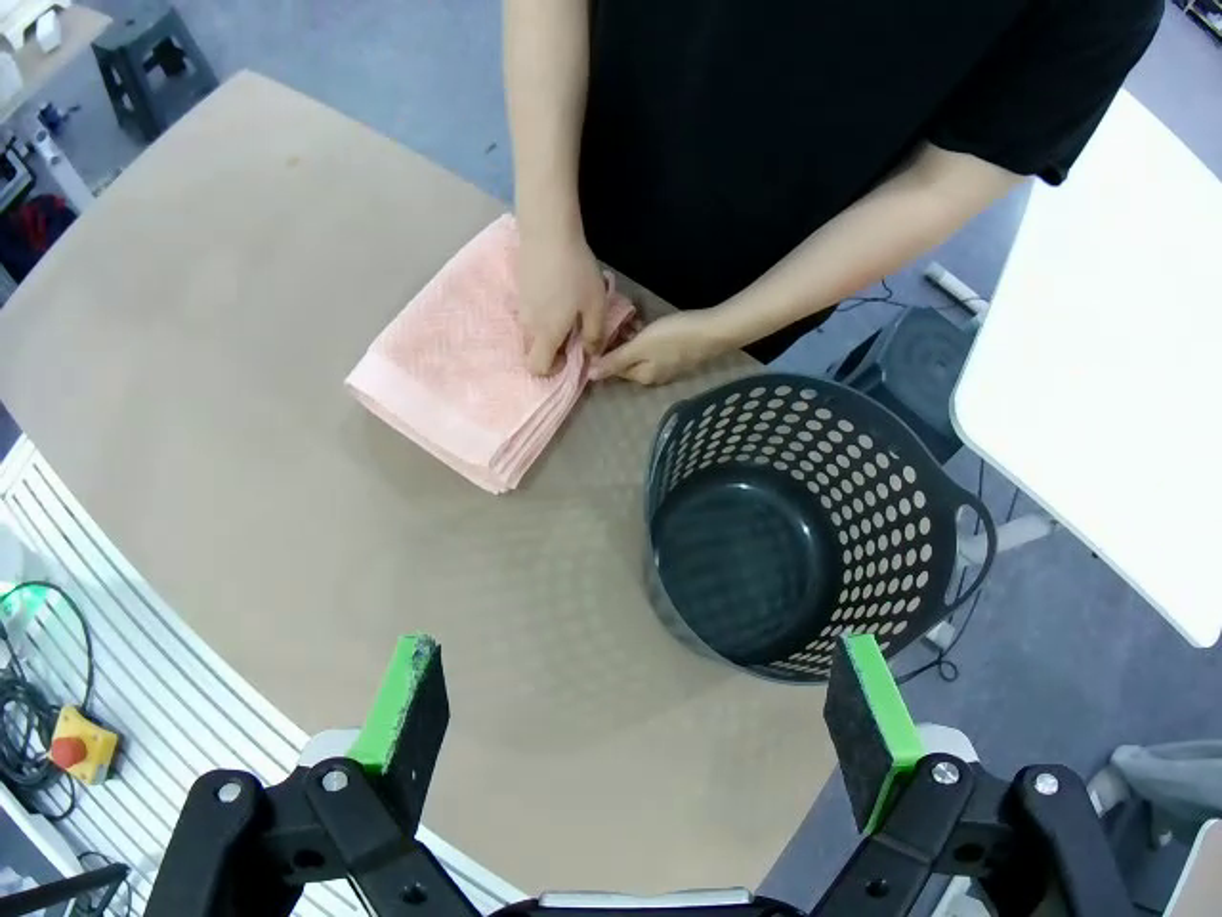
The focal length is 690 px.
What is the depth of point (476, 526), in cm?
66.9
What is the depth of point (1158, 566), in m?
0.71
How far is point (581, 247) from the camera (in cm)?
61.2
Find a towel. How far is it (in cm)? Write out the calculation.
Location: (480, 373)
Endpoints: (416, 295), (568, 413)
Size in the image = √((568 - 416)² + (413 - 295)²) = 192 px
Actual size ≈ 19.8 cm
Distance = focal length · actual size / size in the image = 690 · 19.8 / 192 = 71.2 cm
